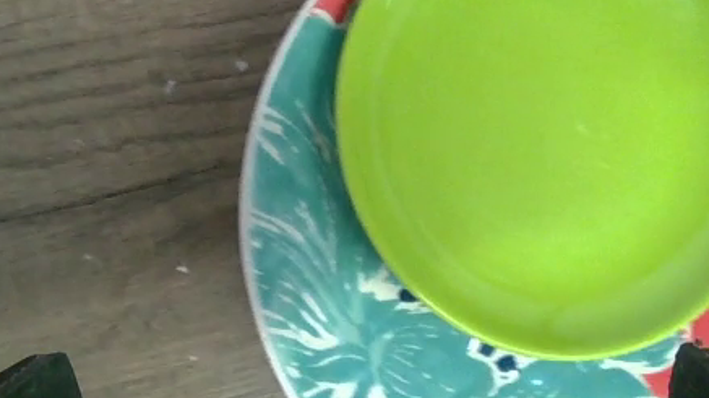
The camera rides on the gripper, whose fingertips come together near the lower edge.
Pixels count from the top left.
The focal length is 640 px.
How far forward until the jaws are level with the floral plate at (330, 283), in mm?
88 millimeters
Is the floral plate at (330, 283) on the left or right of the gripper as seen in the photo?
left
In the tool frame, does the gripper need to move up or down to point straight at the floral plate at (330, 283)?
down
